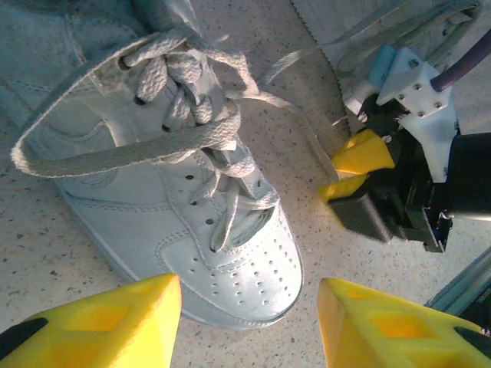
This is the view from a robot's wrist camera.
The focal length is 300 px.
### am I lined up on the shoe located at (111, 91) to within 2 inches
no

